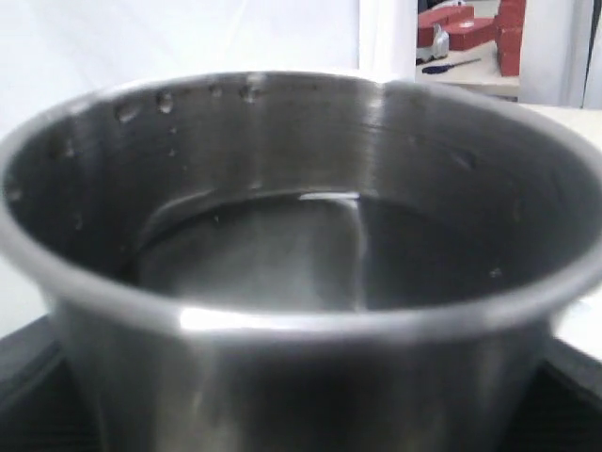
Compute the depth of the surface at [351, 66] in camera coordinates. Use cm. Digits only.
72
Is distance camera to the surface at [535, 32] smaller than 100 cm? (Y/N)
Y
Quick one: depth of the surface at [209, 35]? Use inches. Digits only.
19
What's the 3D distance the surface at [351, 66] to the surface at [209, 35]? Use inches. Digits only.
11
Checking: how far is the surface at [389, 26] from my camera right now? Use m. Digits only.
0.71
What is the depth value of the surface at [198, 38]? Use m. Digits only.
0.48
